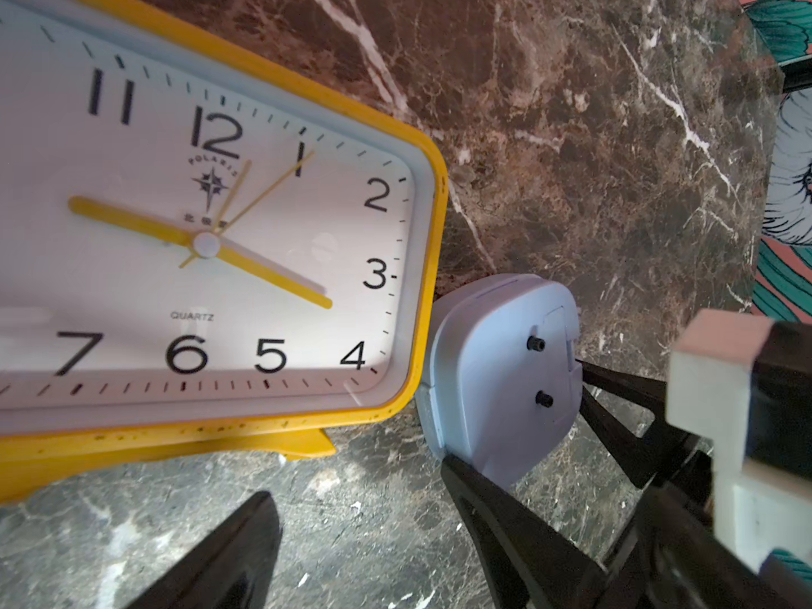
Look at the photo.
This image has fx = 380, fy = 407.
Find the left/right offset of the yellow clock relative to the tips of the gripper.
=> 0.074 metres to the left
Vertical offset of the yellow clock w.r.t. gripper axis, tool frame.
=> 0.059 metres up
Along the approach direction, how far is the yellow clock past the fingertips?
=> 0.039 metres
